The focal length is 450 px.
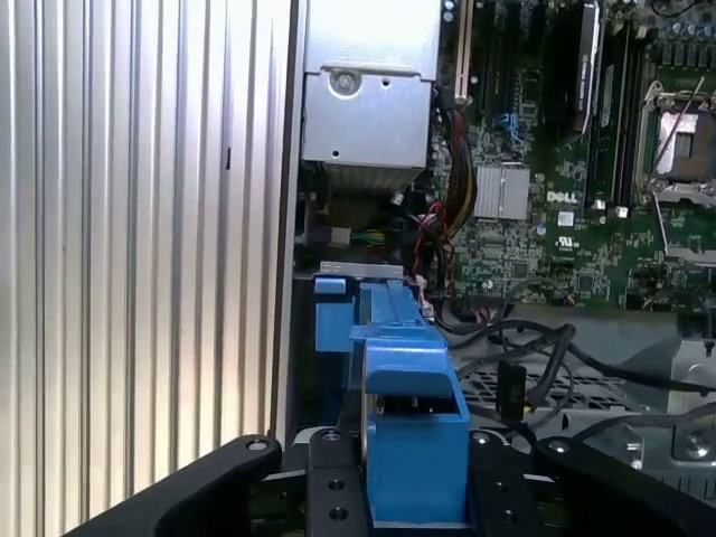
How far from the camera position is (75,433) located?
0.39 m

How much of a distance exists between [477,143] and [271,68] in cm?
18.7

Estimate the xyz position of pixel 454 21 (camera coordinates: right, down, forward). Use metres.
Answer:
(0.077, -0.199, 0.346)

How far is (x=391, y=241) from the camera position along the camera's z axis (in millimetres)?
317

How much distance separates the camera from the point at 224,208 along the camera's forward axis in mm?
385

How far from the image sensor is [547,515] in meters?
0.10

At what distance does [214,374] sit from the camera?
39.2 cm

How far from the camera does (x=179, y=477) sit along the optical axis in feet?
0.31

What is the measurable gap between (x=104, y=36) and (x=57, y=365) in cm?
28.6

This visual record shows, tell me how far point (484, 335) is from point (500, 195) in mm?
117

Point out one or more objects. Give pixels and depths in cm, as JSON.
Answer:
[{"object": "blue carrier", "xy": [405, 370], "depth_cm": 10.3}]

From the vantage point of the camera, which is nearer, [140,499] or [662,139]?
[140,499]

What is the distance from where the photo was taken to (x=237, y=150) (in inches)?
15.08

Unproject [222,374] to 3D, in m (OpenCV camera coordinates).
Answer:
(-0.120, 0.088, 0.392)

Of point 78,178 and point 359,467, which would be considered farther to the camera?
point 78,178

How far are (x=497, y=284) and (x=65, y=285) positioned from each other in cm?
37.1

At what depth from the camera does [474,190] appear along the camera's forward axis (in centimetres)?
30.4

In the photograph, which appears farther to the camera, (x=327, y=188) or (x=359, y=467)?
(x=327, y=188)
